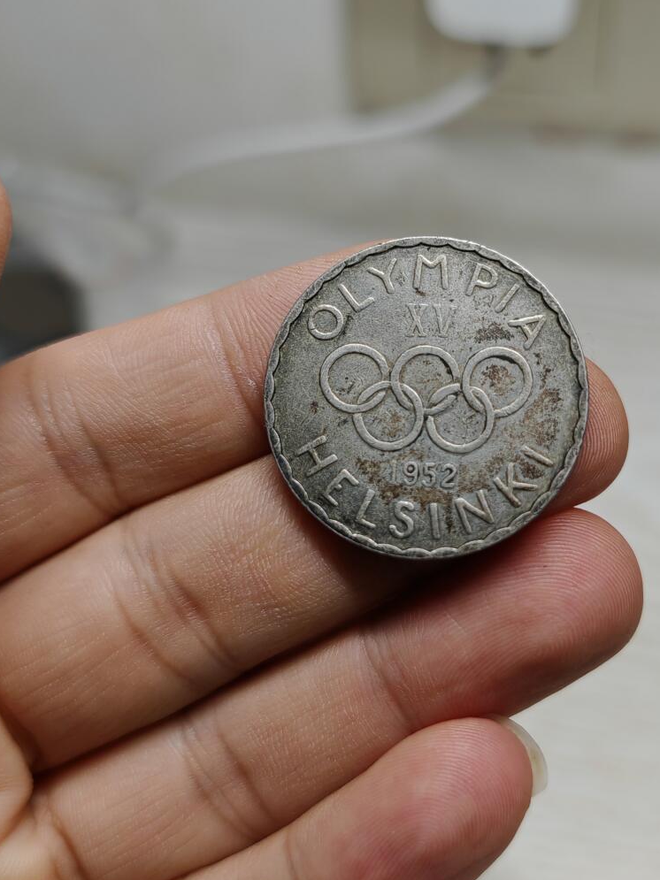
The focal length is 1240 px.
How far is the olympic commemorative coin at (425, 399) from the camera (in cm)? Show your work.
Edges: (263, 399), (589, 399)
Actual span ≈ 3.2 cm
Span in pixels = 589 − 263 = 326 px
Depth = focal length × actual span / span in pixels = 1240 × 3.2 / 326 = 12.2 cm
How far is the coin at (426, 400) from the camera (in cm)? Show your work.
Edges: (263, 398), (589, 400)
Actual span ≈ 3.2 cm
Span in pixels = √((589 − 263)² + (400 − 398)²) = 326 px
Depth = focal length × actual span / span in pixels = 1240 × 3.2 / 326 = 12.2 cm
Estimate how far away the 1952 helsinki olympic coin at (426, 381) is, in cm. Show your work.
Edges: (265, 399), (588, 399)
Actual span ≈ 3.2 cm
Span in pixels = 588 − 265 = 323 px
Depth = focal length × actual span / span in pixels = 1240 × 3.2 / 323 = 12.3 cm
